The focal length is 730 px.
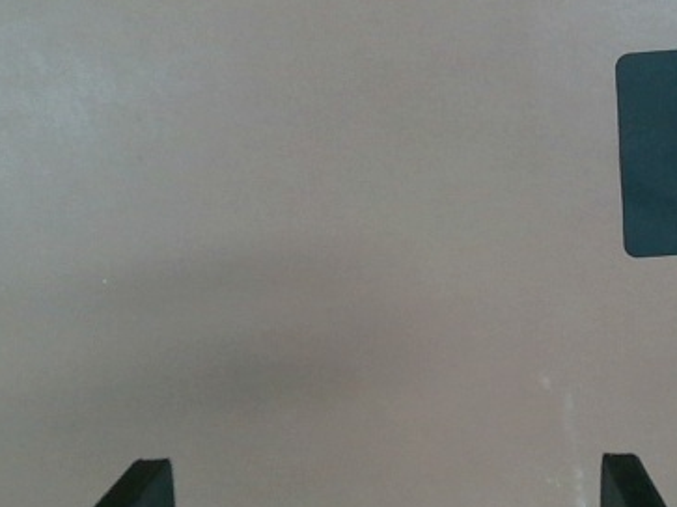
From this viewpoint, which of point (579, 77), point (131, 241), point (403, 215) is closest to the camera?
point (579, 77)

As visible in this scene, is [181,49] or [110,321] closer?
[181,49]

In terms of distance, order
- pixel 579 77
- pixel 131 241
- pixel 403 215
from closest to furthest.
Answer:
pixel 579 77 → pixel 403 215 → pixel 131 241

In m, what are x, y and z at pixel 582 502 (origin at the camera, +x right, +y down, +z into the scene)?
(0.208, 0.212, 0.610)

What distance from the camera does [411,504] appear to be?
0.635 meters

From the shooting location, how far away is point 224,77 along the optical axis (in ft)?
1.915

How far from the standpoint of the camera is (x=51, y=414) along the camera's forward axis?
0.672m

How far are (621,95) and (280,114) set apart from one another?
271 millimetres

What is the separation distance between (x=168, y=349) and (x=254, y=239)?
122 mm

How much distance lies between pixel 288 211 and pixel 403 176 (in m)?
0.099

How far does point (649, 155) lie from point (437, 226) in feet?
0.584

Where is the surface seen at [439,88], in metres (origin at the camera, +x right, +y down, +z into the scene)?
(0.079, -0.130, 0.557)

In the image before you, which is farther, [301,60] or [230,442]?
[230,442]

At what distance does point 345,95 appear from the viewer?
57.0cm

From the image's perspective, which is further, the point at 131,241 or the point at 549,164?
the point at 131,241

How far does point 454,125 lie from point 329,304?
0.179 meters

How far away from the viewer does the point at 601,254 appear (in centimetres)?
56.3

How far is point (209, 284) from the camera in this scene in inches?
24.51

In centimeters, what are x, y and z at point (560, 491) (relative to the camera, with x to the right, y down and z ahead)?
(18.9, 20.2, 61.1)

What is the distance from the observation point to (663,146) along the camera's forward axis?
53.6 cm

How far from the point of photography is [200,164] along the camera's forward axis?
602 mm

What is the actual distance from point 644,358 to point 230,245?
354 mm

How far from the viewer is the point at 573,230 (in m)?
0.563
